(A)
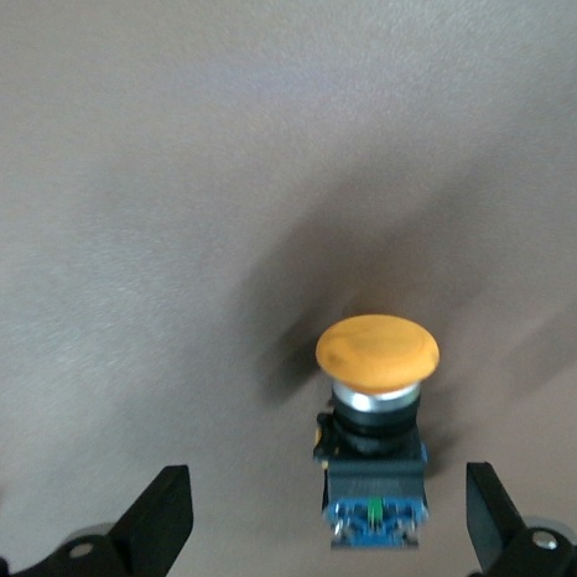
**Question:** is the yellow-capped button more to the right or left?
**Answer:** right

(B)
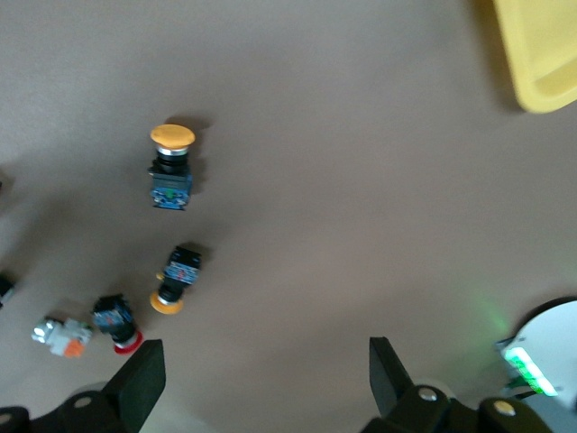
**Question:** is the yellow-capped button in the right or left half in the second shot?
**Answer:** left

